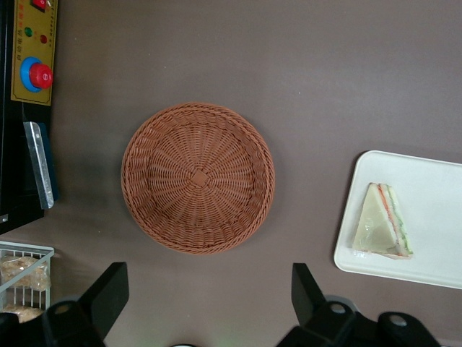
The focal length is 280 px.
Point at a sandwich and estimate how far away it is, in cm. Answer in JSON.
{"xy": [382, 231], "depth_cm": 58.6}
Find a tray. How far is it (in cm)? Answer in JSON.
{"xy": [433, 181], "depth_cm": 57.1}
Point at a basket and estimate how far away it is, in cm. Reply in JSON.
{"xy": [198, 177], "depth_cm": 57.5}
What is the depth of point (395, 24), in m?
0.52
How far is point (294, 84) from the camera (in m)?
0.55
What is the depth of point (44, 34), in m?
0.50
